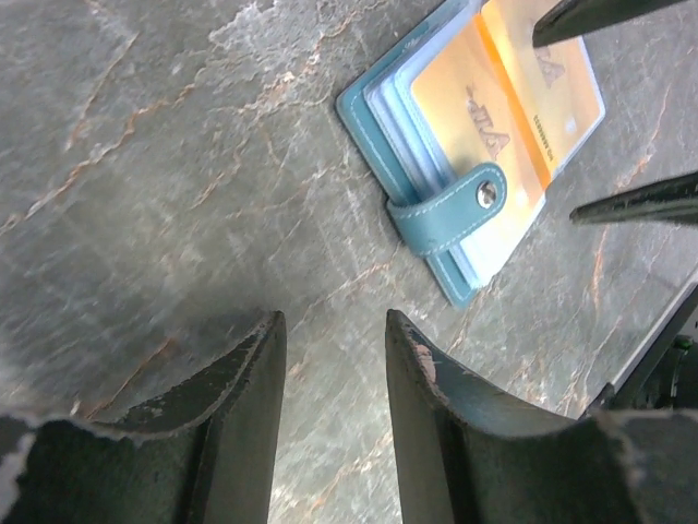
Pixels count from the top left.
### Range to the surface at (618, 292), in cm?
Approximately 30.8 cm

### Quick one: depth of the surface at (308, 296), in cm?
Approximately 16.1 cm

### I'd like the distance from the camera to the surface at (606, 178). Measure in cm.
Approximately 28.9 cm

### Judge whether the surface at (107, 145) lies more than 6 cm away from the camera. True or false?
True

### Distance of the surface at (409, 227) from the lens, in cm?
Approximately 17.0 cm

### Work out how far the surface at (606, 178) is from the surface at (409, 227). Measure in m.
Approximately 0.184 m

